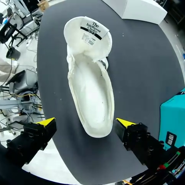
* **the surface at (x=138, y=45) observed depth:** 9.4 inches
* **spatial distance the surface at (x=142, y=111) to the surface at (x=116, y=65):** 6.8 inches
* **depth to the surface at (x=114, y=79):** 9.3 inches
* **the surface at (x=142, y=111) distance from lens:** 9.0 inches
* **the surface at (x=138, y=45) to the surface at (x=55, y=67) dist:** 12.4 inches
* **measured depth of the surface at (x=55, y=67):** 9.5 inches
